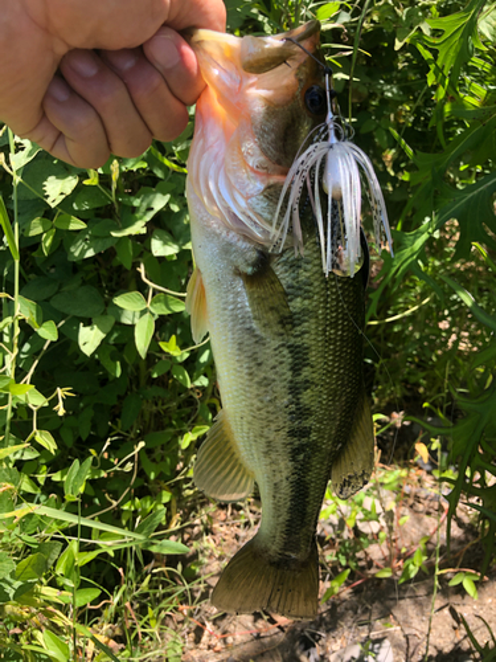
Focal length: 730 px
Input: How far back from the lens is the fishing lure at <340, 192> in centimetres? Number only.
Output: 37.3
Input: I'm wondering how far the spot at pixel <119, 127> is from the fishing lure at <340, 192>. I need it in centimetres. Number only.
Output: 16.0
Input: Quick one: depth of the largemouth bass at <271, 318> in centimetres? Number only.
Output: 41.8
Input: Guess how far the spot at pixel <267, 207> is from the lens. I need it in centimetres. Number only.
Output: 41.1
